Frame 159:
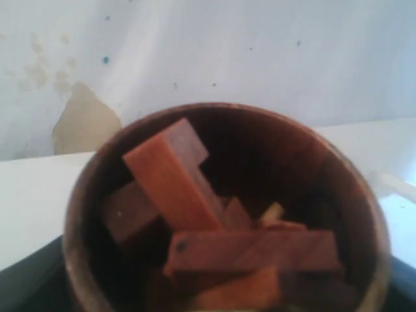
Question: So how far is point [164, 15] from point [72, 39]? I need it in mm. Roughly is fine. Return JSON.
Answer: {"result_mm": 143}

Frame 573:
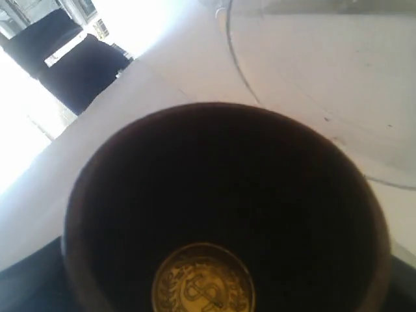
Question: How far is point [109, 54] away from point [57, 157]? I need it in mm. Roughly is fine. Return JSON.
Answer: {"result_mm": 564}

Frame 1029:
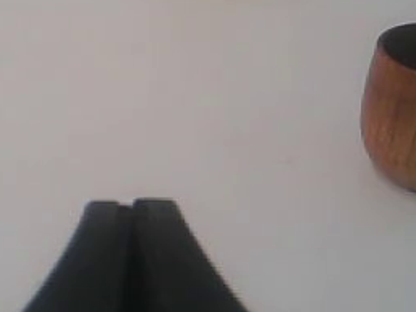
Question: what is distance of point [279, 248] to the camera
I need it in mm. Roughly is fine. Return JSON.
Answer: {"result_mm": 418}

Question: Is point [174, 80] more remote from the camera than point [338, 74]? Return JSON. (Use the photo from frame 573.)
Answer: {"result": true}

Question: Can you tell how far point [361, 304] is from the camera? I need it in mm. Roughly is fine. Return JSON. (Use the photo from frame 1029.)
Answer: {"result_mm": 389}

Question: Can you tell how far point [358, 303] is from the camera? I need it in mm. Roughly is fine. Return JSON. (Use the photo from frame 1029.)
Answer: {"result_mm": 390}

